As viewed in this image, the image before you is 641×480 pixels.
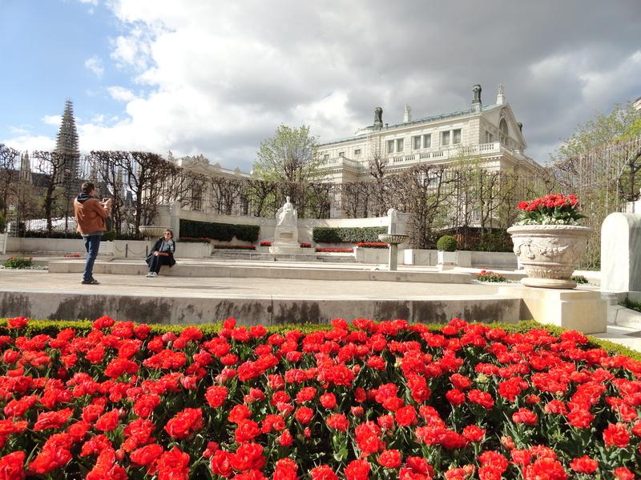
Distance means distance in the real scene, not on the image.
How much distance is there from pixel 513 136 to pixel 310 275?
69.0 meters

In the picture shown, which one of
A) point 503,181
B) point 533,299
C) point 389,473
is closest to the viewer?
point 389,473

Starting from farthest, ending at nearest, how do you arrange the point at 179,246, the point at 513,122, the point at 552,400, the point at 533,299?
the point at 513,122 > the point at 179,246 > the point at 533,299 > the point at 552,400

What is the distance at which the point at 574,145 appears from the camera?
1256 inches

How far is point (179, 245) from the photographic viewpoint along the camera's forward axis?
2339cm

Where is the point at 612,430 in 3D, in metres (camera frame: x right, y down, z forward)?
(1.48, 0.97, 1.96)

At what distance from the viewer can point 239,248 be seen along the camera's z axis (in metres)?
28.6

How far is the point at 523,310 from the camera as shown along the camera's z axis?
5391 mm

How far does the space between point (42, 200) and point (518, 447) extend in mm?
30856

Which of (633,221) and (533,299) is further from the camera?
(633,221)

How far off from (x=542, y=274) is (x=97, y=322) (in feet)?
18.4

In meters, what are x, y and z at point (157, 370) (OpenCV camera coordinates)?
(-1.18, 0.95, 2.79)

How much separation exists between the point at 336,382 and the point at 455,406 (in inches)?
31.1

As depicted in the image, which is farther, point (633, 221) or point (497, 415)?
point (633, 221)

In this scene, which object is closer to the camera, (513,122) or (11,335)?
(11,335)

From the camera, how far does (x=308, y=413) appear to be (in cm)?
205

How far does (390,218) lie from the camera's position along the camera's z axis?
79.2 feet

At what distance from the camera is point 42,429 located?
6.20 feet

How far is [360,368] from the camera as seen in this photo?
2.82m

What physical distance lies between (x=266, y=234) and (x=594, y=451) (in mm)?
30707

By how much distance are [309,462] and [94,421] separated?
1.17 metres

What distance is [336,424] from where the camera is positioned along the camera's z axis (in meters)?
2.00

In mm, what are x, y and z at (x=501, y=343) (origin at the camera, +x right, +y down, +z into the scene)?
(1594, 916, 3400)
